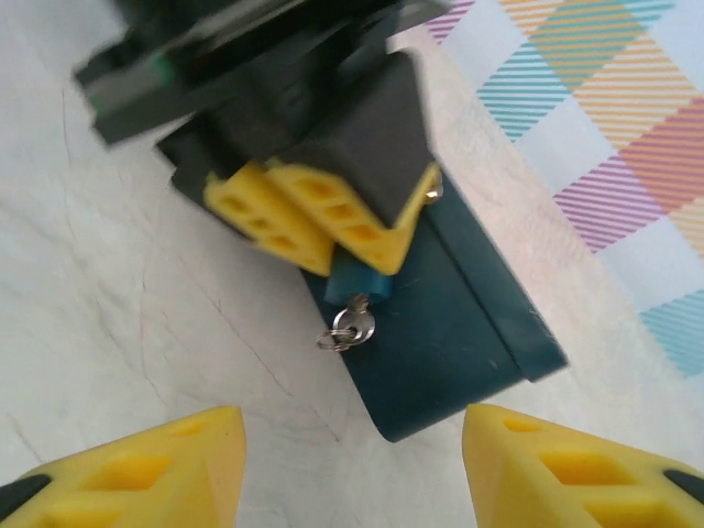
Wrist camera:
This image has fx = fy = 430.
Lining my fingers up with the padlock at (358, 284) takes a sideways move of 0.2 cm to the right.
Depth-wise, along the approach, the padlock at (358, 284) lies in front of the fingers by 7.0 cm.
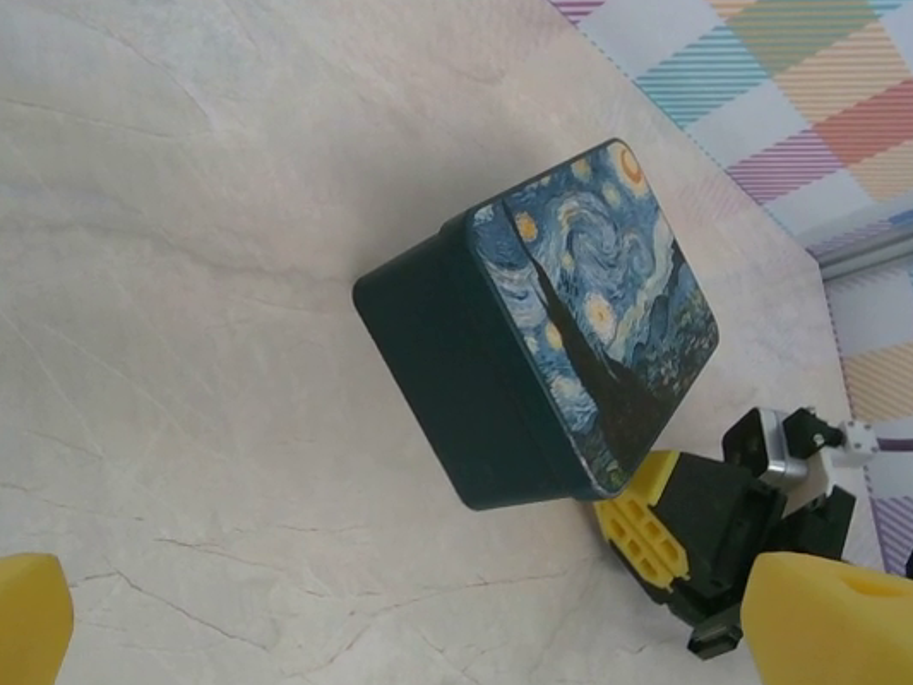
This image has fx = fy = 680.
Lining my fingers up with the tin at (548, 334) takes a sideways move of 5.8 cm to the right.
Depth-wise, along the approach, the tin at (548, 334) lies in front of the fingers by 17.3 cm.
